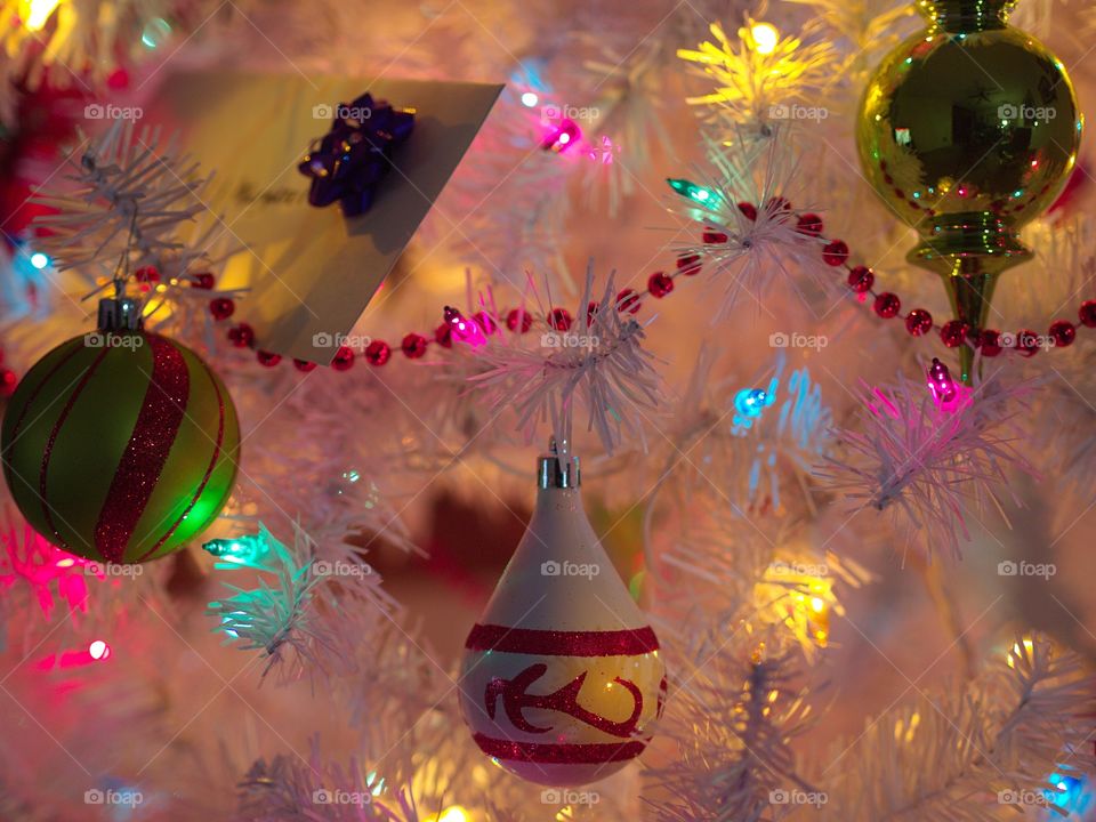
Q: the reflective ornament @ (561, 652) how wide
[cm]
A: roughly 5.3 cm
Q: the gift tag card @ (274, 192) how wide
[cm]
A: roughly 8.8 cm
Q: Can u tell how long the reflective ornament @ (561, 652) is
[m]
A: 0.091 m end to end.
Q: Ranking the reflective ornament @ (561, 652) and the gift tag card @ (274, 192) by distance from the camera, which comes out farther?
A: The farther one is the gift tag card.
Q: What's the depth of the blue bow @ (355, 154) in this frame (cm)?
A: The depth is 51.6 cm.
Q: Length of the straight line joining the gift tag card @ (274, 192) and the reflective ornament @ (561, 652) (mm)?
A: Roughly 177 mm in a straight line.
